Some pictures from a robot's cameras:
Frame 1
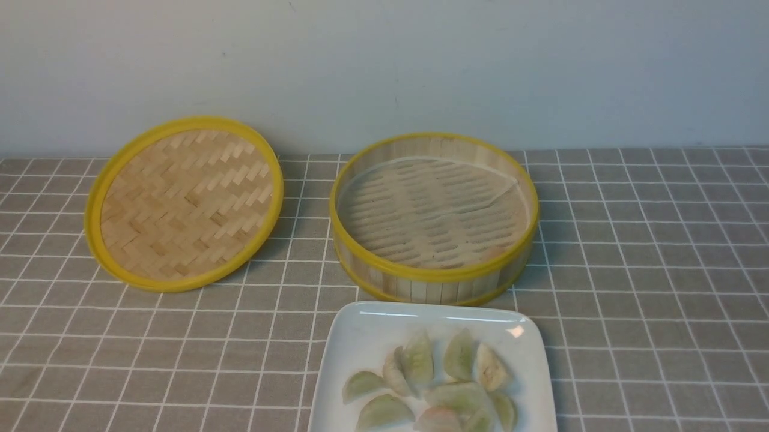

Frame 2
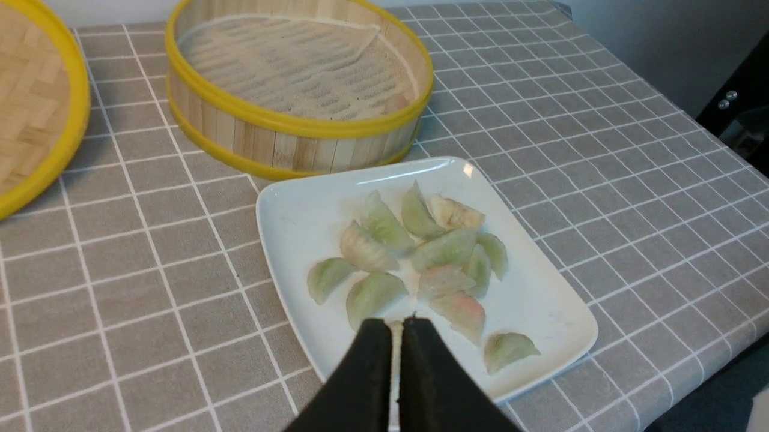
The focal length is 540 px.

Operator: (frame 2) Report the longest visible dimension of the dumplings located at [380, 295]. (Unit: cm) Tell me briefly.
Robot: The span of the dumplings located at [380, 295] along its longest direction is 4.8 cm.
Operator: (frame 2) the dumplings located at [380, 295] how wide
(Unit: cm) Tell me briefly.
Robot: The dumplings located at [380, 295] has a width of 2.9 cm.
